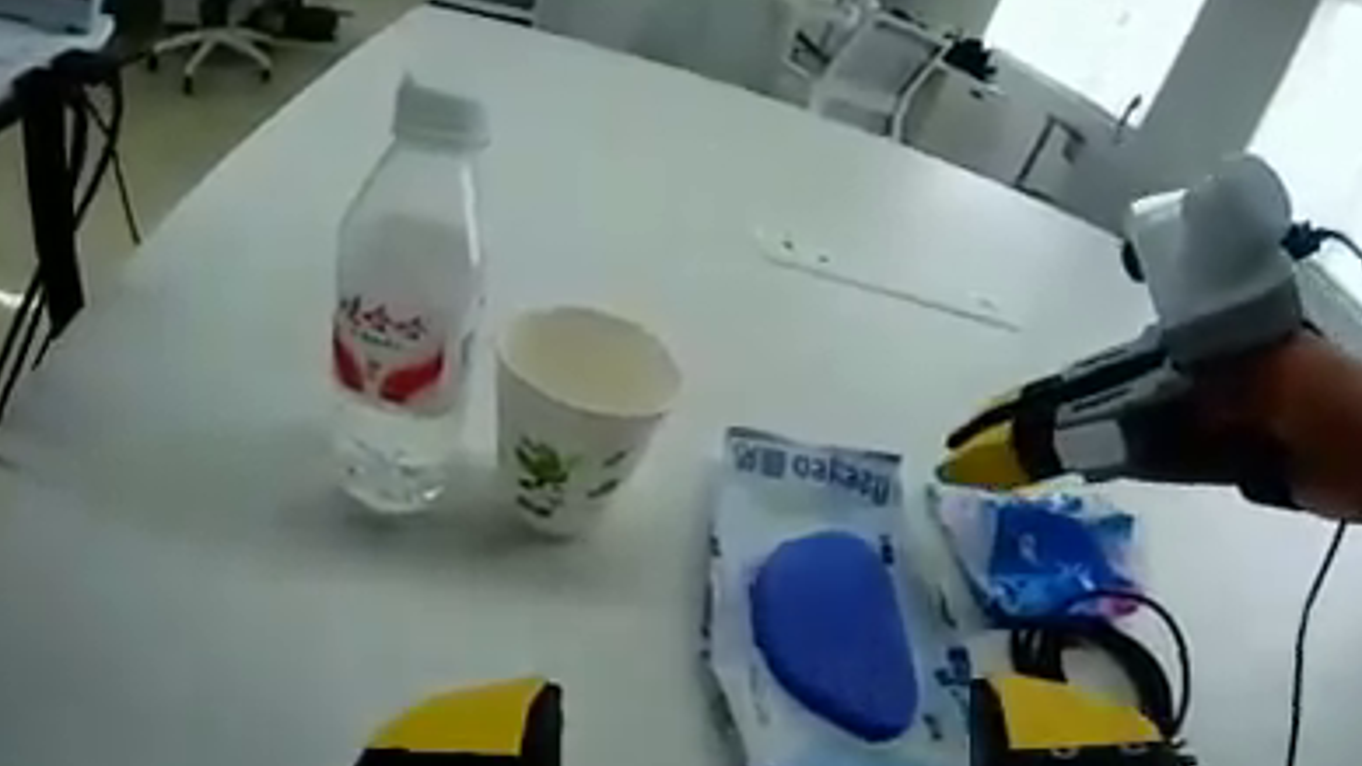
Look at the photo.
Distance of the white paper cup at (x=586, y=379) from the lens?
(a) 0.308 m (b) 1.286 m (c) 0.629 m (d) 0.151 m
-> (a)
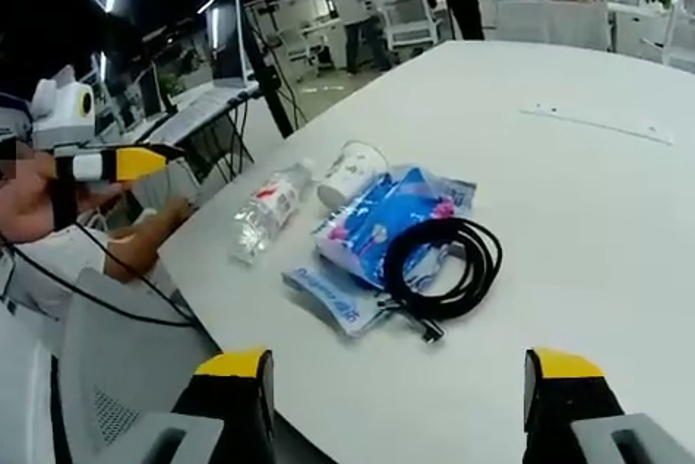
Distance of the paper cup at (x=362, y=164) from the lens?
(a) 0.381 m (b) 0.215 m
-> (a)
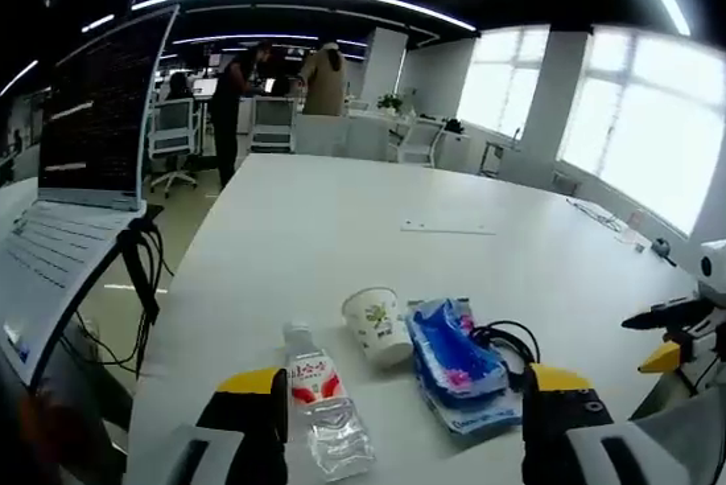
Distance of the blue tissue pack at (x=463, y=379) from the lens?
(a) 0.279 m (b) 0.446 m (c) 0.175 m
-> (a)
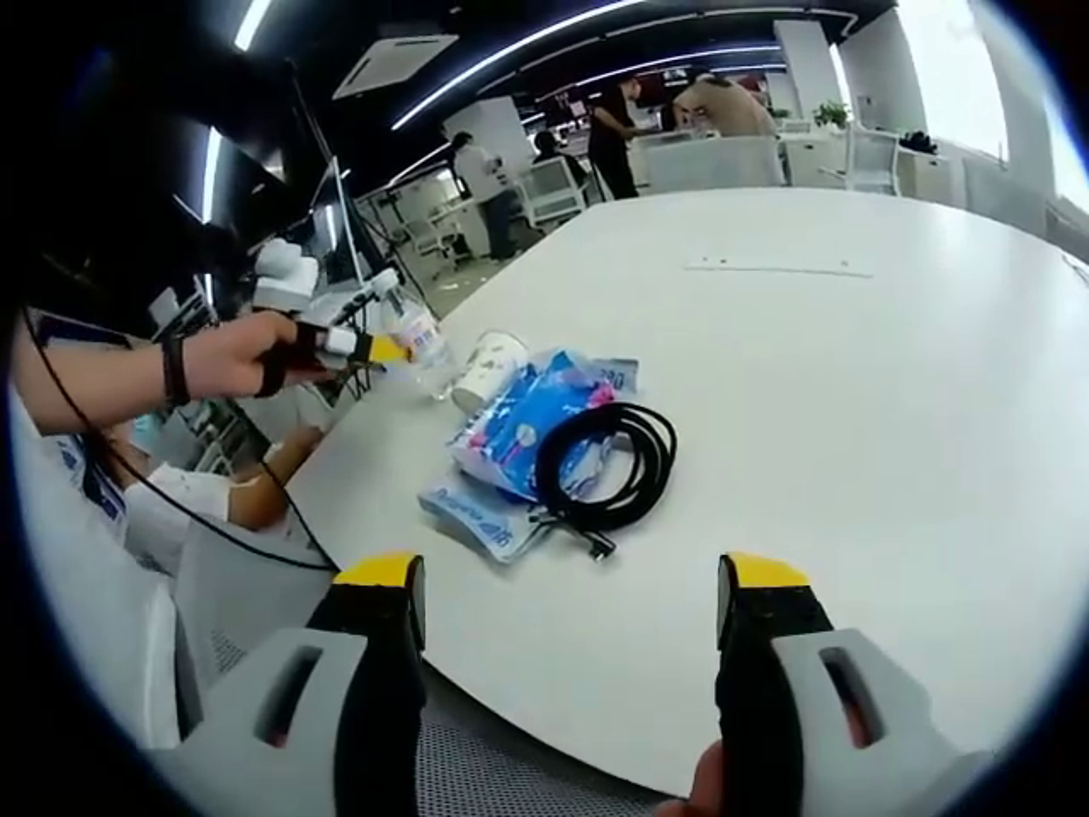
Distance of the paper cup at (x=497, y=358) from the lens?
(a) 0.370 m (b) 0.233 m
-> (a)
